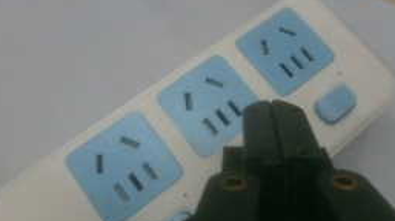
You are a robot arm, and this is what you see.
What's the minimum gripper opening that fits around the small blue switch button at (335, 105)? 1.2 cm
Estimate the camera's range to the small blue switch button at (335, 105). 14.2 cm
